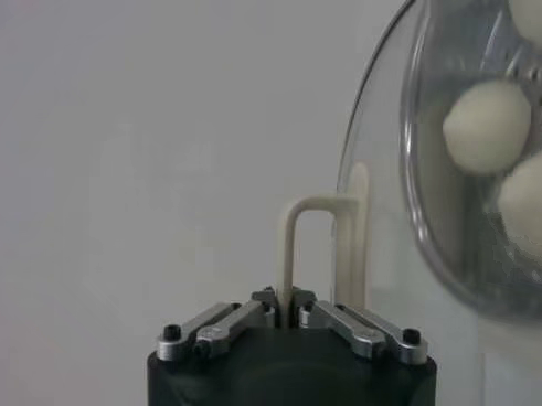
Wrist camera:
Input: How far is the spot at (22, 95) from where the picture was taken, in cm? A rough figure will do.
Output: Looks like 55 cm.
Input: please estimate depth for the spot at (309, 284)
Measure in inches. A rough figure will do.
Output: It's roughly 22 in from the lens.
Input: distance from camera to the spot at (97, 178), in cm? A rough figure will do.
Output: 56 cm from the camera.
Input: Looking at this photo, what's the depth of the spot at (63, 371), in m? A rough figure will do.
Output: Looks like 0.56 m.
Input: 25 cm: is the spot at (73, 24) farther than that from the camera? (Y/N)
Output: Y
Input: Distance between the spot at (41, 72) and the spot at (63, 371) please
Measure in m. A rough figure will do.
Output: 0.47 m
